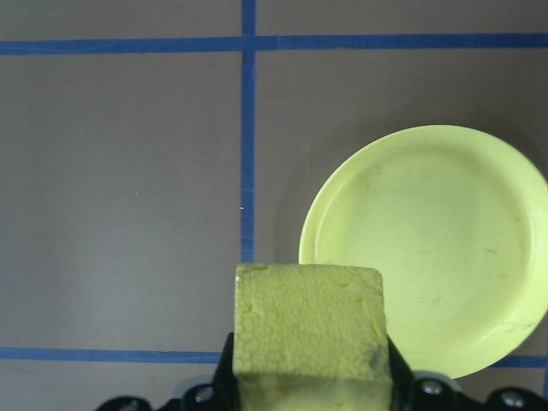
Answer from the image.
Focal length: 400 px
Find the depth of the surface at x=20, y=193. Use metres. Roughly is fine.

Roughly 0.30 metres.

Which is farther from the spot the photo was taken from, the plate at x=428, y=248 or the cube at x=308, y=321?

The plate.

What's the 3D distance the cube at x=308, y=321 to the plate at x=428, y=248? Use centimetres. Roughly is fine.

Roughly 19 centimetres.

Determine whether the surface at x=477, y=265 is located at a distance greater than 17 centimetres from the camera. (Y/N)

Y.

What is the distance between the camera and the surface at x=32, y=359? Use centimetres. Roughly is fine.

Roughly 32 centimetres.

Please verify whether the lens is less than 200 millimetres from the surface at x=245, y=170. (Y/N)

N.

